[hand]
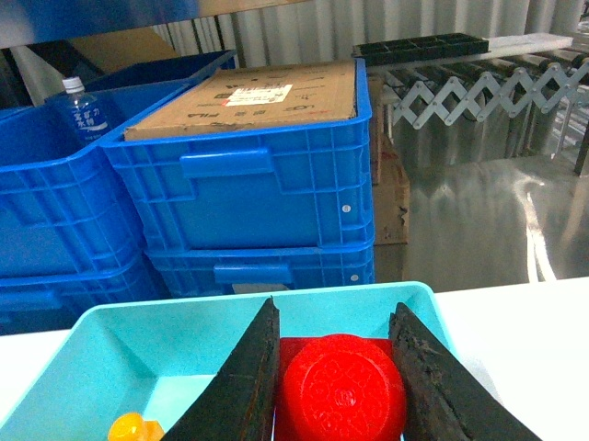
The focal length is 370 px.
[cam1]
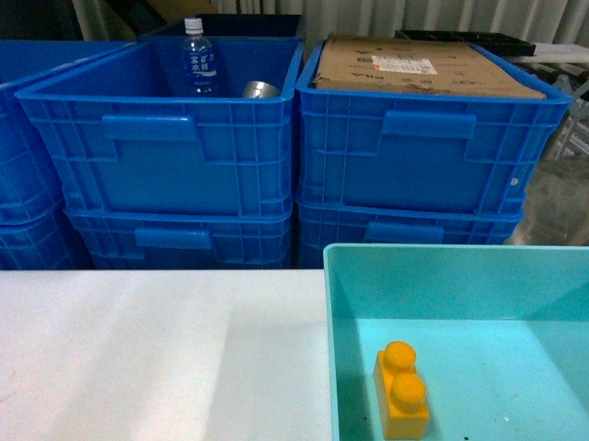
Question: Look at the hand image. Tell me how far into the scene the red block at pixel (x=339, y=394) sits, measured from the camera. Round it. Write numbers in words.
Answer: seven centimetres

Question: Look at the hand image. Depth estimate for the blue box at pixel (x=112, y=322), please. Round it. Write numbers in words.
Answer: thirty-five centimetres

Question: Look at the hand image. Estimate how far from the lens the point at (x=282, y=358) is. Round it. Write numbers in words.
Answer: seven centimetres

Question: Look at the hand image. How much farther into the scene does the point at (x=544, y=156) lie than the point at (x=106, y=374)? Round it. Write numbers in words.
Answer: ninety-five centimetres

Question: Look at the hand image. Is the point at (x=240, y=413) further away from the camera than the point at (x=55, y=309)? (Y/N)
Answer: N

